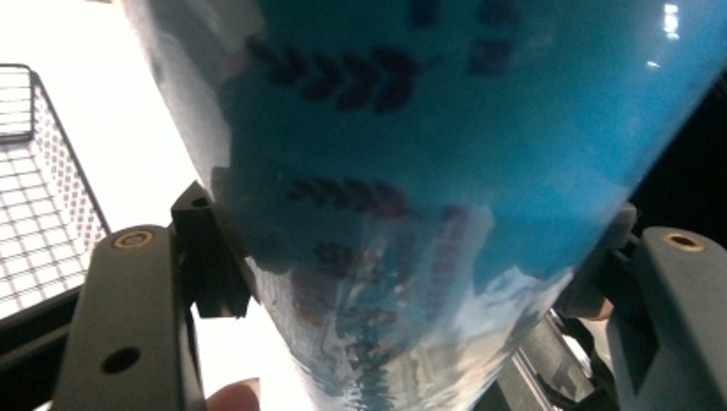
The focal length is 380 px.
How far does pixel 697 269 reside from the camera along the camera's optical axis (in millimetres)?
64

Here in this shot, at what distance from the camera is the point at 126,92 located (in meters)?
0.37

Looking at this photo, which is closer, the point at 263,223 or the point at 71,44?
the point at 263,223

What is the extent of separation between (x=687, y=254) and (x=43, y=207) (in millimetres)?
366

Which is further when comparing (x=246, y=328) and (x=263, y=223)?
(x=246, y=328)

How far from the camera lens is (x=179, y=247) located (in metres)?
0.08

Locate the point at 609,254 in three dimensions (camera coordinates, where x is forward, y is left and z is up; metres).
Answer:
(0.079, -0.051, -0.010)

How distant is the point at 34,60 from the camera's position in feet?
1.09

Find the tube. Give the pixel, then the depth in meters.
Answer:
(415, 168), 0.044 meters

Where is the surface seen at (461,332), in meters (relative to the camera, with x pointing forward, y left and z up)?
(0.071, -0.018, -0.024)

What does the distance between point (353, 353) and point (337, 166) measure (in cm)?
4.6

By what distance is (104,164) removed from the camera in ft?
1.06

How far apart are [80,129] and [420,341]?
0.37m

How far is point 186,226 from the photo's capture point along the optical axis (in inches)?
3.08

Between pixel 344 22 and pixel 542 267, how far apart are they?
0.05m

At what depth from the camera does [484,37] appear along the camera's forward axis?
3.4cm

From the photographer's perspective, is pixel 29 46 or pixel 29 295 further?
pixel 29 46

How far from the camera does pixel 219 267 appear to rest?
83 millimetres
